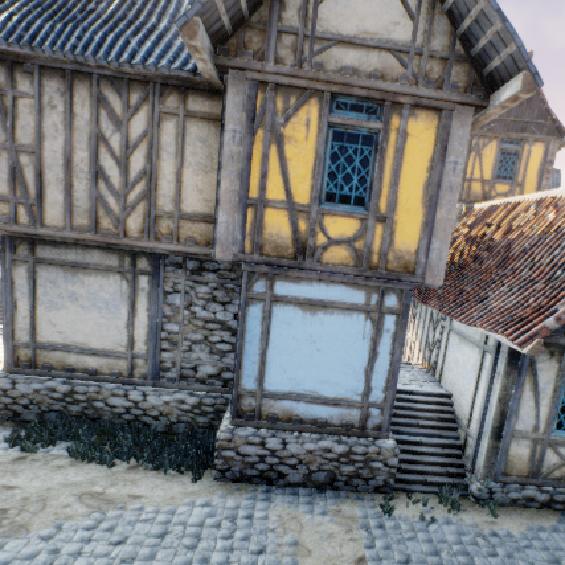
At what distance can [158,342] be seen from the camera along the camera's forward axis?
921 centimetres

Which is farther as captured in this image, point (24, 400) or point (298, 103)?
point (24, 400)

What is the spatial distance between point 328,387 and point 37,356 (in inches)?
247

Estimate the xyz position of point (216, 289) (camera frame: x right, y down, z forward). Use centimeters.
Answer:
(-135, 19, 909)

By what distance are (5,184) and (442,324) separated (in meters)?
9.69

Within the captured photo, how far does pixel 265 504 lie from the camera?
696cm

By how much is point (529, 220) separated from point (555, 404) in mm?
4531

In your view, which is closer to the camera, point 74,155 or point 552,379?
point 552,379

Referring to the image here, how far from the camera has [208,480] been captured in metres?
7.57

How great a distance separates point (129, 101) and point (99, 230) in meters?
2.36

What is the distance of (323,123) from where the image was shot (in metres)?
7.21

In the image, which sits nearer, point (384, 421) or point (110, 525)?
point (110, 525)

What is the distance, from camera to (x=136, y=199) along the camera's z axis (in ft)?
27.4

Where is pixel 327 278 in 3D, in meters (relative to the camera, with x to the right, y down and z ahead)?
(0.81, -0.04, 7.37)

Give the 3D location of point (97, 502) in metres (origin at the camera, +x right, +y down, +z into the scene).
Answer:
(-2.97, 3.57, 6.78)

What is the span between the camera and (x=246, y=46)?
716 cm

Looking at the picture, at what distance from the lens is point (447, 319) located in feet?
33.5

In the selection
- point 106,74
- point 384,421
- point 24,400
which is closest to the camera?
point 384,421

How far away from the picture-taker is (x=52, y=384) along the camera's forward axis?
9221 mm

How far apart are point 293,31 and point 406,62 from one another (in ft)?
6.09

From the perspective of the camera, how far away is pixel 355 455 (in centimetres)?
744

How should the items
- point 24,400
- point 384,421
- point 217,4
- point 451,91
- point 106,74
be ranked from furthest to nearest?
point 24,400 > point 106,74 > point 384,421 > point 451,91 > point 217,4

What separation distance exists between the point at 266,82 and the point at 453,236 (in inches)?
346
